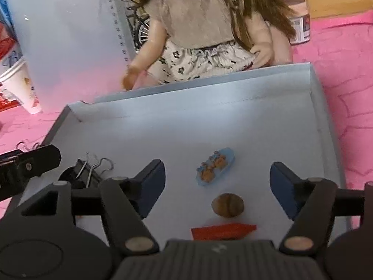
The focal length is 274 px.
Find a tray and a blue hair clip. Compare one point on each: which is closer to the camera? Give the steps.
Tray: at (174, 129), depth ≈ 26.9 cm
Blue hair clip: at (216, 166), depth ≈ 21.4 cm
Comparison: 21.4 < 26.9
Answer: blue hair clip
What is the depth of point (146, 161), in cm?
24.9
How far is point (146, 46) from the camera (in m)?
0.326
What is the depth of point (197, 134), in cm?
25.7
